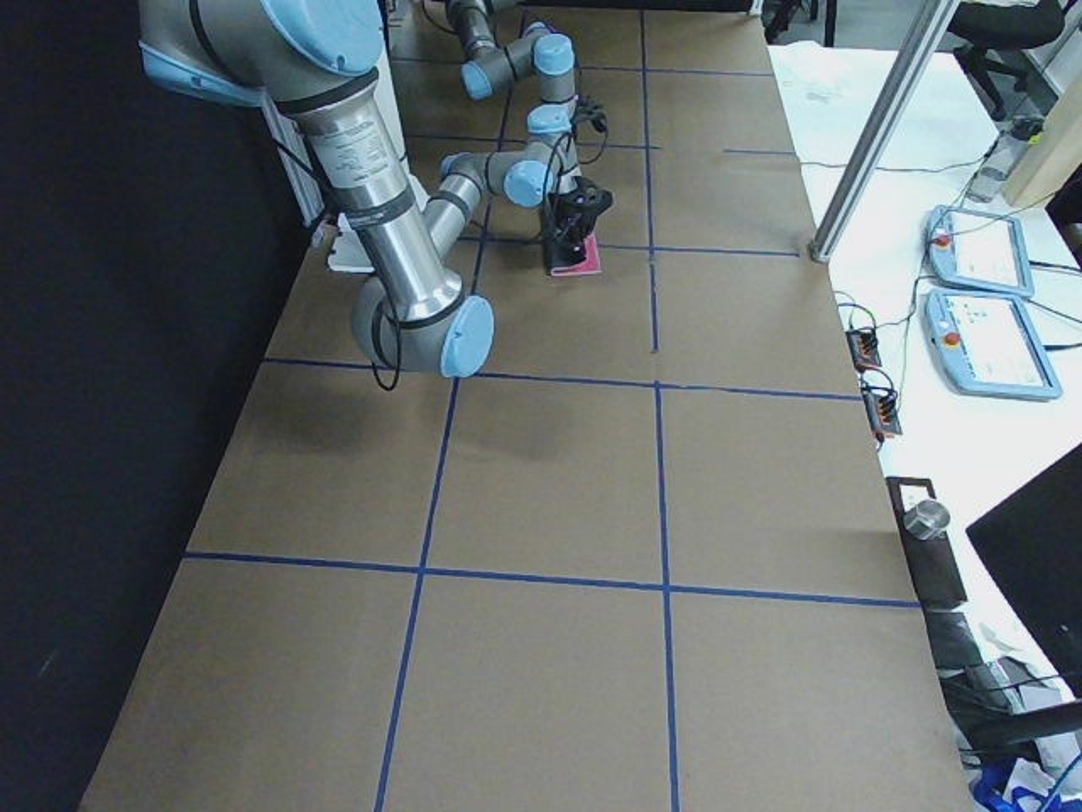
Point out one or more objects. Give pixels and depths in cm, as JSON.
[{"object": "silver metal cylinder", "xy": [927, 518], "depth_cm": 108.3}, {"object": "black monitor", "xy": [1032, 542], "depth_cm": 88.1}, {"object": "black flat plate", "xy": [934, 565], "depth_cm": 106.4}, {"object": "black office chair", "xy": [1006, 27], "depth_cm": 297.0}, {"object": "aluminium frame post", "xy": [927, 27], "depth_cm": 101.8}]
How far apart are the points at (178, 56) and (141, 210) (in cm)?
42.2
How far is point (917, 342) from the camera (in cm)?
144.0
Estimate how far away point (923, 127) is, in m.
1.939
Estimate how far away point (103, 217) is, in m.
0.890
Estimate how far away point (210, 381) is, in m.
1.253
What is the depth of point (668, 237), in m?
1.483
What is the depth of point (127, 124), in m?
0.918
